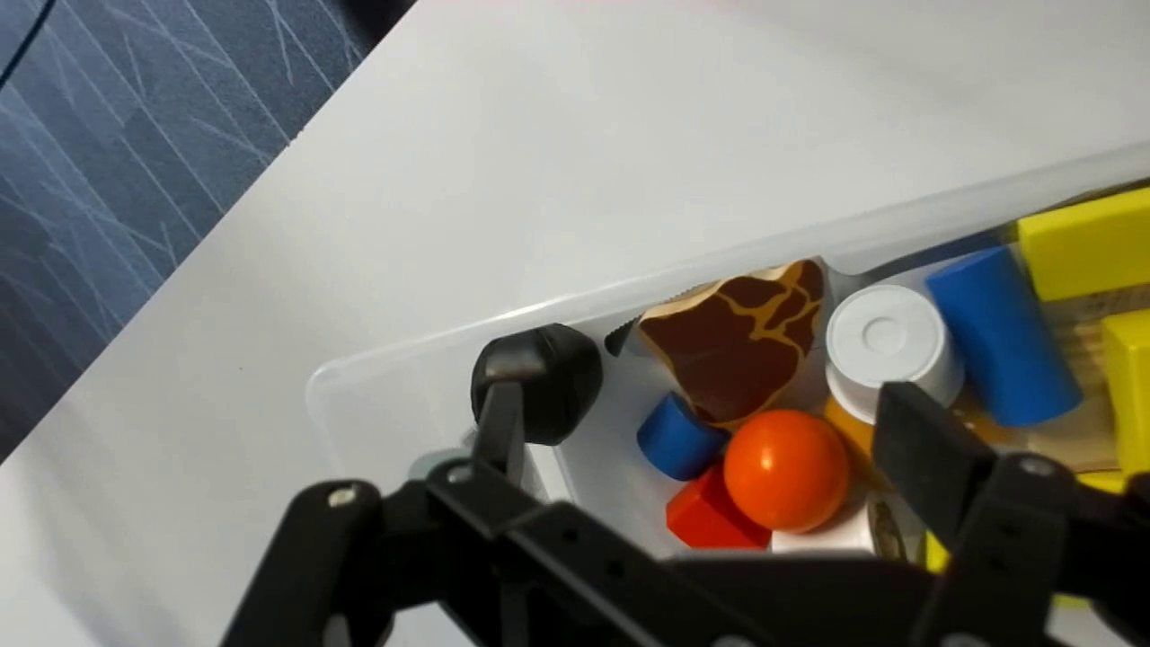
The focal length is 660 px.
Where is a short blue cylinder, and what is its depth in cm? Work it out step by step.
Position in the image: (676, 438)
Endpoints: (648, 417), (709, 464)
Apparent size = sqrt((709 - 648)^2 + (464 - 417)^2) = 77 px
True size ≈ 3.5 cm
Distance from the camera = focal length * true size / apparent size = 660 * 3.5 / 77 = 30.0 cm
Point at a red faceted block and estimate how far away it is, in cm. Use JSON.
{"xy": [710, 518], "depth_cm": 29.2}
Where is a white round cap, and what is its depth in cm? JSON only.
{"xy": [890, 346], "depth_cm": 22.3}
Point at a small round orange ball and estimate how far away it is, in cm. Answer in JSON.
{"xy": [787, 470], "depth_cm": 26.2}
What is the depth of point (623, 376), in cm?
31.8
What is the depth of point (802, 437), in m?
0.264
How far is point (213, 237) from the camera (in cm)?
39.3
